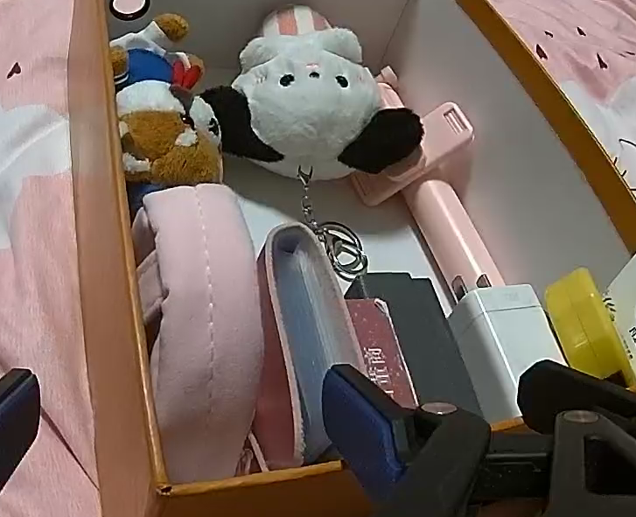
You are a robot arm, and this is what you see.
<question>Estimate, in the real 3D scene, the distance from the surface at column 151, row 69 to the surface at column 272, row 40. Report lengths in centimeters.</question>
<answer>7.2</answer>
<question>Estimate, in the real 3D scene, the distance from the surface at column 590, row 135 to the surface at column 220, row 356. Report lengths in centimeters.</question>
<answer>21.4</answer>
<question>Estimate, in the real 3D scene, the distance from the surface at column 511, row 97 to the surface at column 492, row 71. Report lengths in centimeters.</question>
<answer>2.2</answer>
